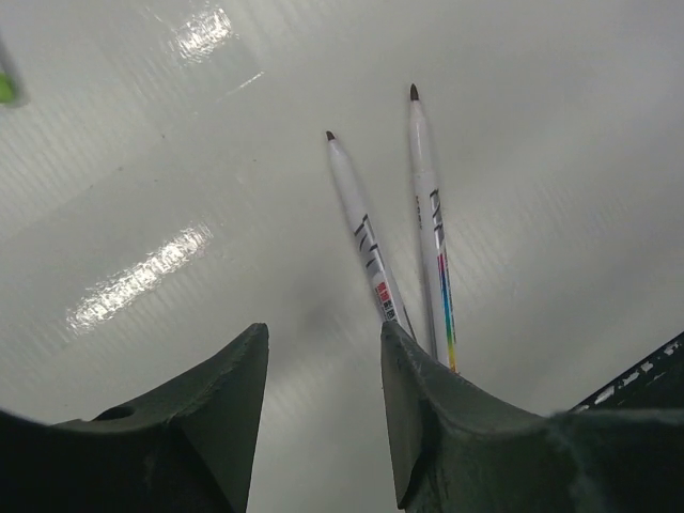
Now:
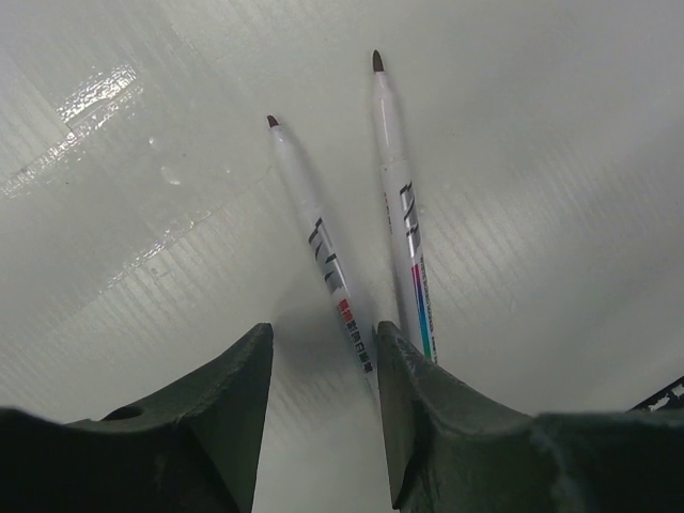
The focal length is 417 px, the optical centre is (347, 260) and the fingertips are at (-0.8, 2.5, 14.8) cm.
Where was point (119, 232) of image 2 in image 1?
[195, 223]
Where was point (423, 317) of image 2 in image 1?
[446, 298]
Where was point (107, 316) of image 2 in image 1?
[177, 295]
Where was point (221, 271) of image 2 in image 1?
[279, 257]
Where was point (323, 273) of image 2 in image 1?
[366, 259]
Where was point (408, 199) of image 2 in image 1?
[436, 201]
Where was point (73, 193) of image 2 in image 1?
[159, 189]
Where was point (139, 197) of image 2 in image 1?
[214, 194]
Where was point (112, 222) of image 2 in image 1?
[190, 215]
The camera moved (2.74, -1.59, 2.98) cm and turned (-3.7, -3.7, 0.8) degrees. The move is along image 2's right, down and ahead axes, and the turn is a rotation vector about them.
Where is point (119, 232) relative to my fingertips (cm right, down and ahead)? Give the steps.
In image 1: (195, 223)
Lens distortion: small
Without the rotation = (195, 223) rotated by (3.7, 3.7, -0.8) degrees = (223, 199)
Disparity in x = 223 − 119 = 104 px
Pixels from centre = 223 − 347 = -124 px
Depth = (focal length × move right − pixels from centre × move ahead) / disparity = (417 × 2.74 − (-124) × 2.98) / 104 = (1142.58 − (-369.52)) / 104 = 1512.1 / 104 = 14.5 cm
Right of the camera = (x − centre x) × depth / focal length = (119 − 347) × 14.5 / 417 = -7.9 cm
Down from the camera = (y − centre y) × depth / focal length = (232 − 260) × 14.5 / 417 = -1.0 cm
From the fingertips = (right, down, depth) − fingertips = (-7.9, -1.0, 14.5) − (-0.8, 2.5, 14.8) = (-7.1, -3.5, -0.3) cm
Between the fingers? no
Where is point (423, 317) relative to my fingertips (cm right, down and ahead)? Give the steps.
In image 1: (446, 298)
Lens distortion: small
Without the rotation = (446, 298) rotated by (3.7, 3.7, -0.8) degrees = (475, 270)
Disparity in x = 475 − 423 = 52 px
Pixels from centre = 475 − 347 = 128 px
Depth = (focal length × move right − pixels from centre × move ahead) / disparity = (417 × 2.74 − 128 × 2.98) / 52 = (1142.58 − 381.44) / 52 = 761.14 / 52 = 14.6 cm
Right of the camera = (x − centre x) × depth / focal length = (423 − 347) × 14.6 / 417 = 2.7 cm
Down from the camera = (y − centre y) × depth / focal length = (317 − 260) × 14.6 / 417 = 2.0 cm
From the fingertips = (right, down, depth) − fingertips = (2.7, 2.0, 14.6) − (-0.8, 2.5, 14.8) = (3.5, -0.5, -0.2) cm
Between the fingers? maybe
